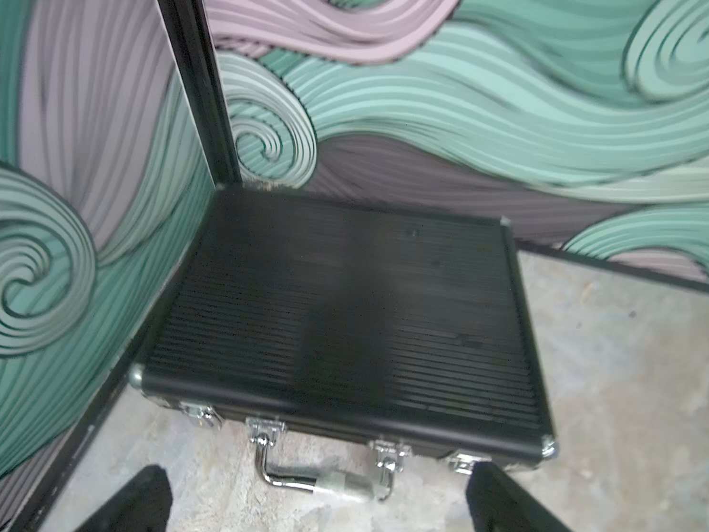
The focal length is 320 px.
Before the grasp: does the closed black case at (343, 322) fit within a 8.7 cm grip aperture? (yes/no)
No.

